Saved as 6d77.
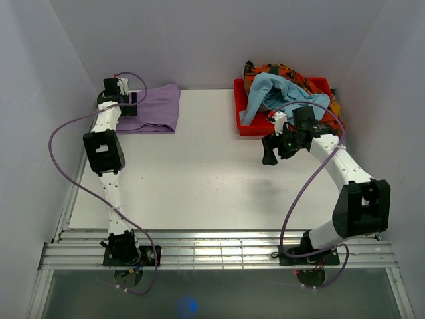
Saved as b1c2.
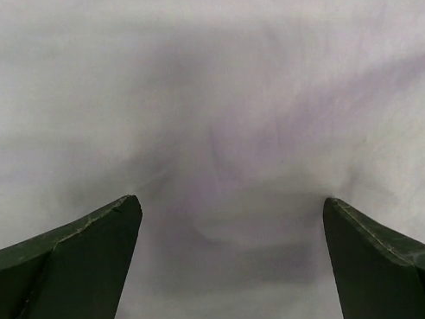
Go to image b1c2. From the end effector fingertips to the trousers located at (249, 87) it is 5.2 centimetres.
